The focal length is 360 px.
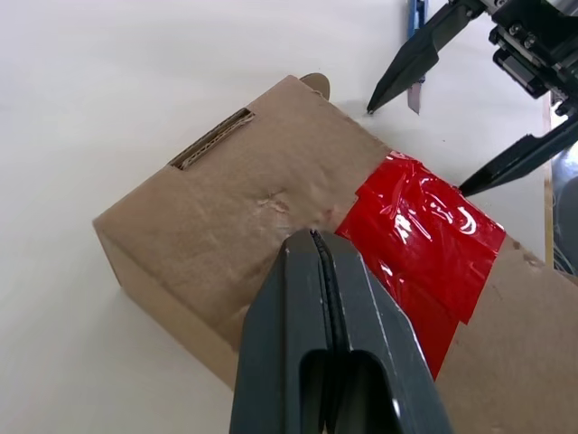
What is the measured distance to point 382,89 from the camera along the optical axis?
203 millimetres

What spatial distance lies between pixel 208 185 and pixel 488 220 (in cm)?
9.5

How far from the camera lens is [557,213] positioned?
0.221 meters

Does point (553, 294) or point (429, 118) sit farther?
point (429, 118)

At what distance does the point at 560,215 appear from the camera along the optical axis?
8.67 inches

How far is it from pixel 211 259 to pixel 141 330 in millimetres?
56

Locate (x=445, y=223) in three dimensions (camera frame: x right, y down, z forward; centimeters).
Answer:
(5.1, 0.2, 11.6)

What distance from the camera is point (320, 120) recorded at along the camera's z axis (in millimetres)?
129

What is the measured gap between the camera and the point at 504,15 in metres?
0.169

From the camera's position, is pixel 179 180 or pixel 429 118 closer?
pixel 179 180

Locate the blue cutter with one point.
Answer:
[415, 23]

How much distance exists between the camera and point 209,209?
0.104 m

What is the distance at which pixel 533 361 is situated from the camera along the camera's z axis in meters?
0.102

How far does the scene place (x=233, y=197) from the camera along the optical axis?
4.26 inches

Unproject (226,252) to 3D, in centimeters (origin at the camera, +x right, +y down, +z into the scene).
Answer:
(-1.7, 0.9, 9.8)

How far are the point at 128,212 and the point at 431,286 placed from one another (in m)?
0.090

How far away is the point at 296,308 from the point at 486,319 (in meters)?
0.072
